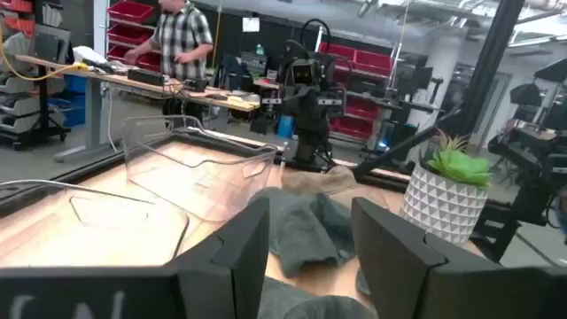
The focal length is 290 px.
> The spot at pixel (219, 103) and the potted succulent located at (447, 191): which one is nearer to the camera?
I'd say the potted succulent located at (447, 191).
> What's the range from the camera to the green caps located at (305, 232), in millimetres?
Its depth is about 394 mm.
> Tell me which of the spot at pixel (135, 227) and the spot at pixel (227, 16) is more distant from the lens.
Farther: the spot at pixel (227, 16)
